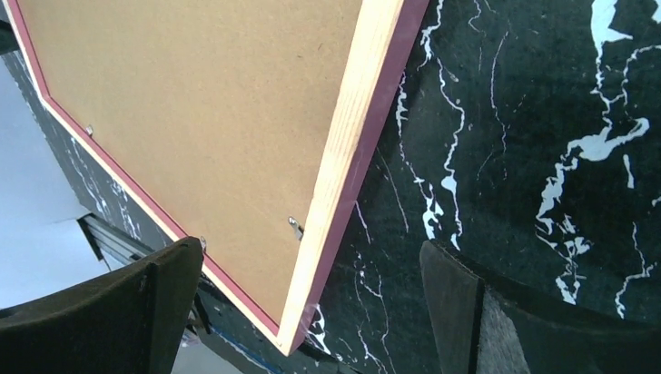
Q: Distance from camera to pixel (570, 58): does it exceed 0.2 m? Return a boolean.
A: False
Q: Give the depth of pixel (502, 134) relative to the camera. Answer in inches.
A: 5.8 in
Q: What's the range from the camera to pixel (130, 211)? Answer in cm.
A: 50.7 cm
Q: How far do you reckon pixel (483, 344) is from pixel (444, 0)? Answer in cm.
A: 11.4 cm
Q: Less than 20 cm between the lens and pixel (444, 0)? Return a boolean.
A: True
